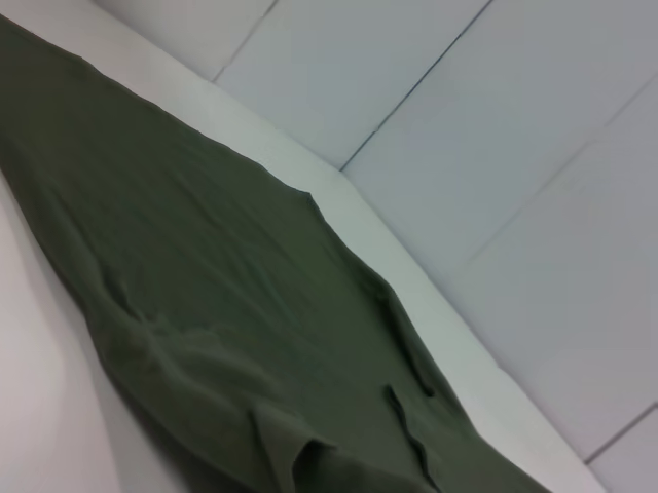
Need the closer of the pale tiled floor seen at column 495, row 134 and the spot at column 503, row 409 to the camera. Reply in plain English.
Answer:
Between the spot at column 503, row 409 and the pale tiled floor seen at column 495, row 134, the nearer to the camera turns out to be the spot at column 503, row 409.
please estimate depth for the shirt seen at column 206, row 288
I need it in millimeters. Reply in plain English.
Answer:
The depth of the shirt seen at column 206, row 288 is 462 mm.
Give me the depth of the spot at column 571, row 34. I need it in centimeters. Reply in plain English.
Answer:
The depth of the spot at column 571, row 34 is 117.1 cm.
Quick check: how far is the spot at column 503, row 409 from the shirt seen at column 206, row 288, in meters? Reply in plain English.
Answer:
The distance separating the spot at column 503, row 409 and the shirt seen at column 206, row 288 is roughly 0.514 m.
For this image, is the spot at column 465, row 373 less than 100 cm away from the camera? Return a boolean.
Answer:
True
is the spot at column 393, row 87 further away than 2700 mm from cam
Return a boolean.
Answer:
False
